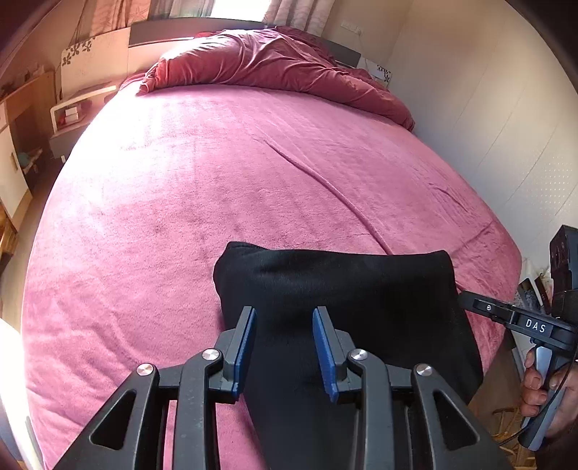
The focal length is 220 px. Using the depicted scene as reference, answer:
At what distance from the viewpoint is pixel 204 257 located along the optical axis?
0.796ft

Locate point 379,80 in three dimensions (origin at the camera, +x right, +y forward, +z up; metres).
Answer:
(0.948, 1.543, 1.701)

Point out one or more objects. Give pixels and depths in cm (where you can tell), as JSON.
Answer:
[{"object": "crumpled red duvet", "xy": [274, 68], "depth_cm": 71.9}, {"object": "black pants", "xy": [343, 289]}, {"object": "pink bedspread", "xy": [216, 188], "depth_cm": 30.9}, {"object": "white wall", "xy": [506, 126]}]

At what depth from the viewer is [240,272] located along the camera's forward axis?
0.594 feet

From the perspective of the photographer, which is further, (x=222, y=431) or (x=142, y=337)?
(x=142, y=337)

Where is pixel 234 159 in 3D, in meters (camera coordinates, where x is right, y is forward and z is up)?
(-0.088, 0.364, 0.165)

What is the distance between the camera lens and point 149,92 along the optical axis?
1.844 ft

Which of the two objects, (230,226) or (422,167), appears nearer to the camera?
(230,226)

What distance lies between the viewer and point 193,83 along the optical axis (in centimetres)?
64.3

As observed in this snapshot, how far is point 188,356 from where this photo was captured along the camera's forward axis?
0.181m

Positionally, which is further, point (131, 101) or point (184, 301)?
point (131, 101)

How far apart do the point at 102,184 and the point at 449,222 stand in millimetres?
778

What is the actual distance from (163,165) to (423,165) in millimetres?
849

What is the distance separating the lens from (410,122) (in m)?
1.165

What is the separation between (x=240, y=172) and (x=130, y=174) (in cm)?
19.4

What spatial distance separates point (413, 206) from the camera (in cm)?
44.1

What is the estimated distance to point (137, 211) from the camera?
9.94 inches

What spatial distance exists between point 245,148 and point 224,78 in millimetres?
597
